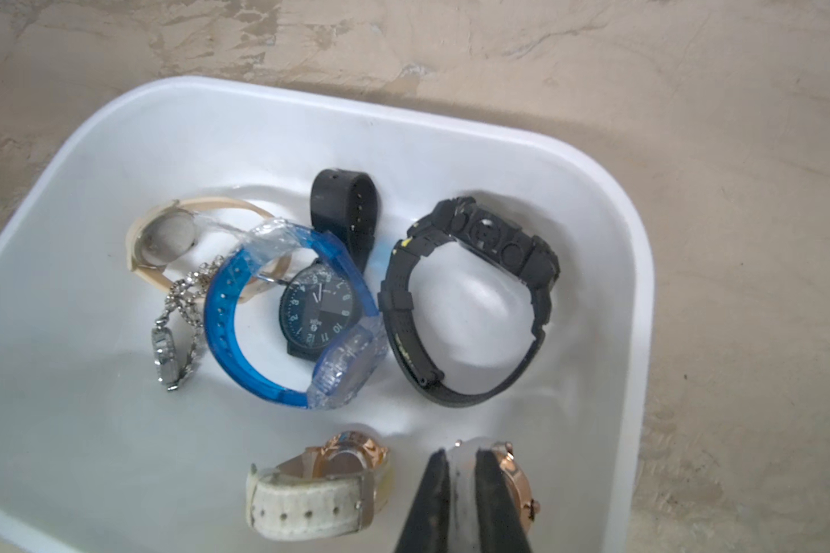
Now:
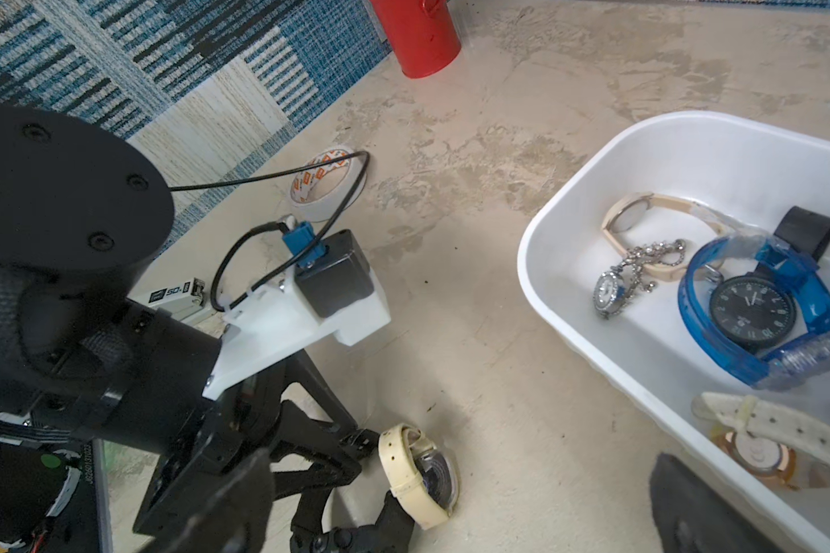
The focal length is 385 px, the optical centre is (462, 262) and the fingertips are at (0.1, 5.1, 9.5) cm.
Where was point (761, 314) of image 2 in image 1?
[329, 308]
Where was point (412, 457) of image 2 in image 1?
out of view
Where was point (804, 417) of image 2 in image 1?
[287, 493]
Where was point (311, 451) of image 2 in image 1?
out of view
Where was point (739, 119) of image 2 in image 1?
[219, 82]
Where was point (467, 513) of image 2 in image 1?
out of view
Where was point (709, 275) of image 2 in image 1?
[266, 285]
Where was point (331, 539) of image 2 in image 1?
out of view
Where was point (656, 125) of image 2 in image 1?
[119, 112]
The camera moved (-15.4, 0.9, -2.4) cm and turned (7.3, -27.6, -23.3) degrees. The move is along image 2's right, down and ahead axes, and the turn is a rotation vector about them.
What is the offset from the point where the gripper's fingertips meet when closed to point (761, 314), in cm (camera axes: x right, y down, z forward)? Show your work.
Same point in image 1: (329, 308)
Lens distortion: small
Without the rotation = (329, 308) rotated by (-7.3, 27.6, 23.3) degrees = (498, 337)
Disparity in x = 498 - 761 = -263 px
Pixels from centre = 498 - 462 = 36 px
Depth = (focal length * move right - pixels from centre * move ahead) / disparity = (385 * (-15.4) - 36 * (-2.4)) / (-263) = (-5929 - (-86.4)) / (-263) = -5842.6 / (-263) = 22.2 cm
Right of the camera: about 17.3 cm
Down from the camera: about 2.8 cm
Offset = (right, down, depth) - fingertips = (17.3, 2.8, 22.2) - (0.1, 5.1, 9.5) = (17.2, -2.3, 12.7) cm
Would the fingertips close on that exact spot? no
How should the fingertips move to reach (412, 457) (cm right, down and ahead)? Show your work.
Same point in image 1: out of view, so can't triangulate
Estimated depth: about 21.6 cm
Right of the camera: about -2.8 cm
Down from the camera: about 10.2 cm
Offset = (right, down, depth) - fingertips = (-2.8, 10.2, 21.6) - (0.1, 5.1, 9.5) = (-2.9, 5.1, 12.1) cm
Would the fingertips close on that exact spot? no
